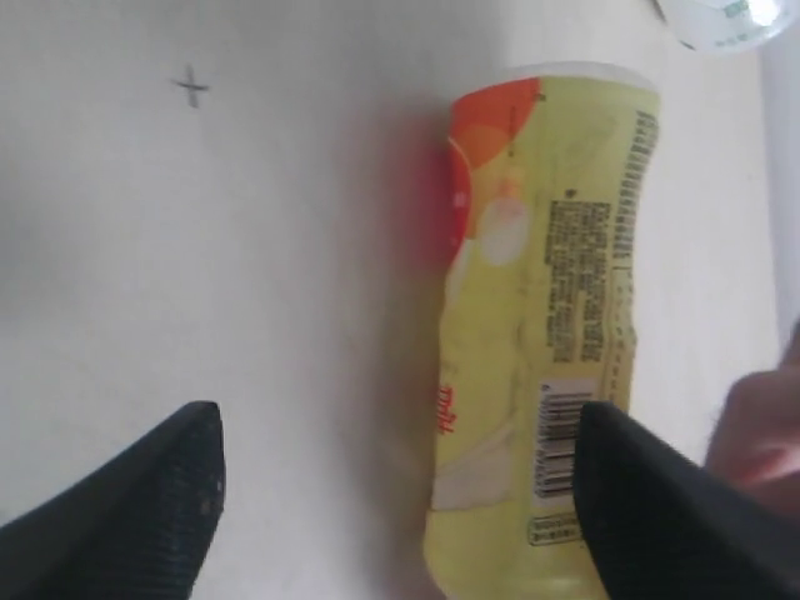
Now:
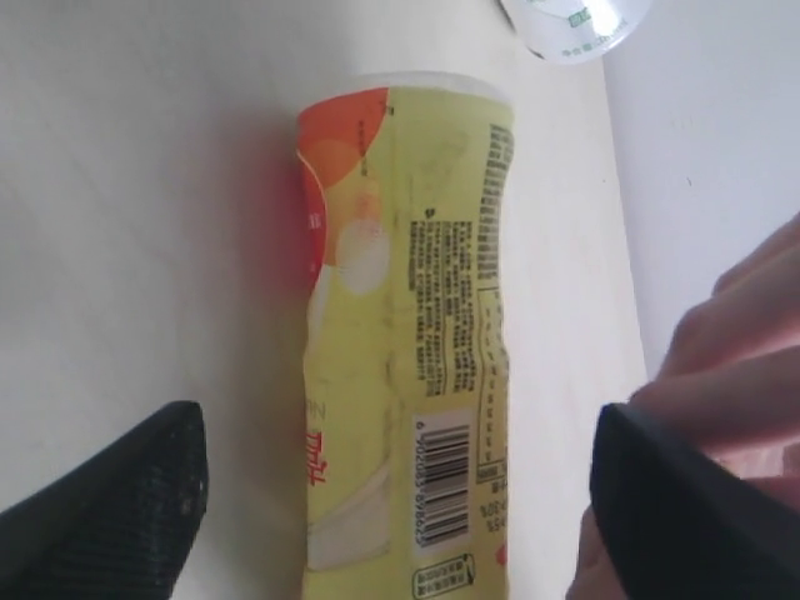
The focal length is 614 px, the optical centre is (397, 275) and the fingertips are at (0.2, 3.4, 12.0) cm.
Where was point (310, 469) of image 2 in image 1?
[440, 420]
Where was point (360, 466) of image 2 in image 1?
[486, 421]
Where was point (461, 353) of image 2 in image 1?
[591, 325]
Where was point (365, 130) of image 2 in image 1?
[516, 116]
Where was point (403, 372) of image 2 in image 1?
[533, 338]
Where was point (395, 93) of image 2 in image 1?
[547, 81]
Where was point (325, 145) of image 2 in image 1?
[476, 130]
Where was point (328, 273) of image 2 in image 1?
[468, 245]
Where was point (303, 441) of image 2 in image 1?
[435, 395]
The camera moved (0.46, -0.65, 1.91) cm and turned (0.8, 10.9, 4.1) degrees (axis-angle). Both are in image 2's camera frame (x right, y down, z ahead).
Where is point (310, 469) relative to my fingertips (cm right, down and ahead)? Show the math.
Match in image 1: (440, 420)
Lens distortion: small
Corrected for the turn = (440, 420) rotated by (-0.8, -10.9, -4.1) degrees = (334, 430)
Shift in y = 430 - 469 = -39 px
Pixels from centre = 430 - 275 = 155 px
Depth = (focal length * move down - pixels from centre * move ahead) / shift = (614 * (-0.65) - 155 * 1.91) / (-39) = (-399.1 - 296.05) / (-39) = -695.15 / (-39) = 17.8 cm
Right of the camera = (x - centre x) * depth / focal length = (310 - 397) * 17.8 / 614 = -2.5 cm
Down from the camera = (y - centre y) * depth / focal length = (469 - 275) * 17.8 / 614 = 5.6 cm
Offset = (right, down, depth) - fingertips = (-2.5, 5.6, 17.8) - (0.2, 3.4, 12.0) = (-2.7, 2.2, 5.8) cm
Between the fingers? no
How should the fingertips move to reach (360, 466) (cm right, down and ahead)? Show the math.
Match in image 1: (486, 421)
Lens distortion: small
Corrected for the turn = (486, 421) rotated by (-0.8, -10.9, -4.1) degrees = (379, 426)
Shift in y = 426 - 466 = -40 px
Pixels from centre = 426 - 275 = 151 px
Depth = (focal length * move down - pixels from centre * move ahead) / shift = (614 * (-0.65) - 151 * 1.91) / (-40) = (-399.1 - 288.41) / (-40) = -687.51 / (-40) = 17.2 cm
Right of the camera = (x - centre x) * depth / focal length = (360 - 397) * 17.2 / 614 = -1.0 cm
Down from the camera = (y - centre y) * depth / focal length = (466 - 275) * 17.2 / 614 = 5.4 cm
Offset = (right, down, depth) - fingertips = (-1.0, 5.4, 17.2) - (0.2, 3.4, 12.0) = (-1.2, 2.0, 5.2) cm
Between the fingers? no
